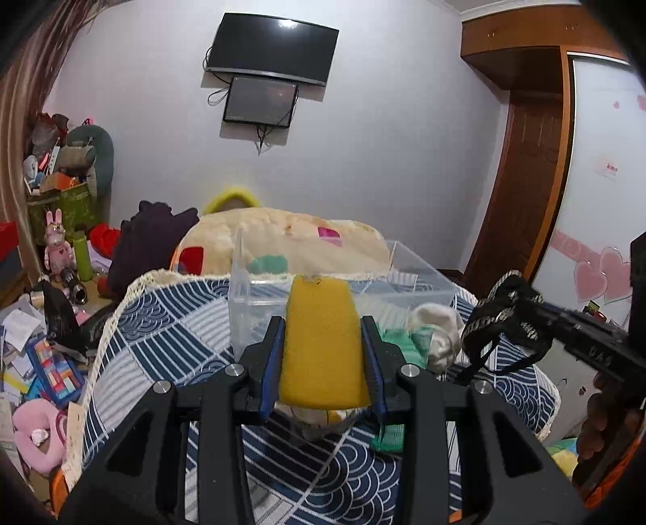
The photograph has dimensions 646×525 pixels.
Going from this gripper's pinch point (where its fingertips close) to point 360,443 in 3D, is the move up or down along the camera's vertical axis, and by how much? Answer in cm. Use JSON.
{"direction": "down", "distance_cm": 11.2}

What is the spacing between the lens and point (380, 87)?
4.372ft

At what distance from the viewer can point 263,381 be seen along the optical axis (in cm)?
7.2

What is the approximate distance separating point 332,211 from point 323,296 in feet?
5.223

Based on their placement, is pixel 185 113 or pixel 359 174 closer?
pixel 185 113

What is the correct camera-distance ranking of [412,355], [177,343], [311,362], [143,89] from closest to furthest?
[311,362]
[412,355]
[177,343]
[143,89]

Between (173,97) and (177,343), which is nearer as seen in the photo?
(177,343)

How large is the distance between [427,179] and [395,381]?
1.965 m

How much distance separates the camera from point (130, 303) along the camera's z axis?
0.252 meters

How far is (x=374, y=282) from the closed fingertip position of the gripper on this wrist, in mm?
290

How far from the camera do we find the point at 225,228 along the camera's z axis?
698 mm

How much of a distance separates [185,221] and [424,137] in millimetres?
1665

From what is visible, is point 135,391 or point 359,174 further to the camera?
point 359,174

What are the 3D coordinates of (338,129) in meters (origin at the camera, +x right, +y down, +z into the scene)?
(0.098, -0.834, 1.415)

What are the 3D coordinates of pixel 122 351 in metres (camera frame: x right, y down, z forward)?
(-0.211, 0.095, 0.183)

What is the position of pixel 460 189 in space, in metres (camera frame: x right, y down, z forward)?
(1.190, -0.623, 1.863)

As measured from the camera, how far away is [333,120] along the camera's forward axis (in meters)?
1.378

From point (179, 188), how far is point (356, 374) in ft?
5.233

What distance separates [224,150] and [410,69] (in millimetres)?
1402

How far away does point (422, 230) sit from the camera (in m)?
1.945

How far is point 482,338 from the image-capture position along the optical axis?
0.156 metres

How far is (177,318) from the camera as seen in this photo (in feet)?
0.836

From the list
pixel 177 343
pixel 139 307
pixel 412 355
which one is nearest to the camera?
pixel 412 355

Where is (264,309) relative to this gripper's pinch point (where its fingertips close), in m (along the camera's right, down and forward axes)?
(-0.049, 0.005, 0.070)

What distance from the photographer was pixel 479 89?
145.8 cm

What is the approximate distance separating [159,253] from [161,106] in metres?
1.138

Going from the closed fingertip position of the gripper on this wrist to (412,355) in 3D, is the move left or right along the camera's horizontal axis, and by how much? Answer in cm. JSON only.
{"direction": "right", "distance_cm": 7.2}
